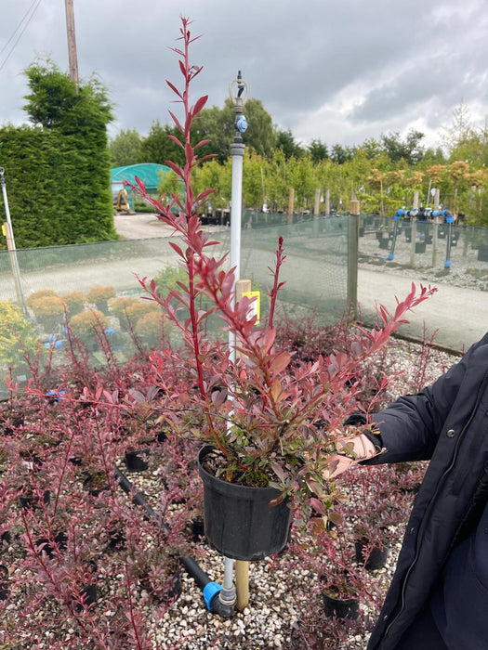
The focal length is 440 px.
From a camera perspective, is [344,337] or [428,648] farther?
[344,337]

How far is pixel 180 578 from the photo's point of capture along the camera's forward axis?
1.92 metres

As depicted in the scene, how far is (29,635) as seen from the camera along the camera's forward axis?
166 centimetres

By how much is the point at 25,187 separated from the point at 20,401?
28.7 feet

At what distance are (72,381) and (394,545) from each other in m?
2.42

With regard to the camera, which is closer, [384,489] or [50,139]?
[384,489]

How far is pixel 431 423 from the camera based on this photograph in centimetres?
125

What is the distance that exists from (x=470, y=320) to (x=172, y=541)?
4319 mm

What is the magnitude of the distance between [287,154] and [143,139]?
11.5 meters

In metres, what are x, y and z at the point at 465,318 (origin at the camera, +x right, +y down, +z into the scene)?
(2.49, -0.07, 4.93)

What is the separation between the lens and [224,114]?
115ft

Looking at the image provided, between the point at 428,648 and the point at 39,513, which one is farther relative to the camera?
the point at 39,513

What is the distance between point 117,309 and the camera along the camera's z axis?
370 cm

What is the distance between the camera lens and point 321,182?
16.2m

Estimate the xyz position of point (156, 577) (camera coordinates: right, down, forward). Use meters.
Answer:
(-0.33, 0.95, 1.64)

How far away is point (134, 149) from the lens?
41.9 m

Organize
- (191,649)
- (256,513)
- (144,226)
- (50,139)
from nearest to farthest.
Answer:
(256,513), (191,649), (50,139), (144,226)

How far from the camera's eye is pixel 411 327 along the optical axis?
536 centimetres

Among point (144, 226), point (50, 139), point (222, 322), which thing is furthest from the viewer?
point (144, 226)

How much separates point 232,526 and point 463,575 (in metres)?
0.55

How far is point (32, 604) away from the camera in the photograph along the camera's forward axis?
1.50 metres

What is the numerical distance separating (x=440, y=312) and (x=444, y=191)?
10.5m

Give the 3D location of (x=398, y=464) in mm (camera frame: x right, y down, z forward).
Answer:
(863, 783, 2445)
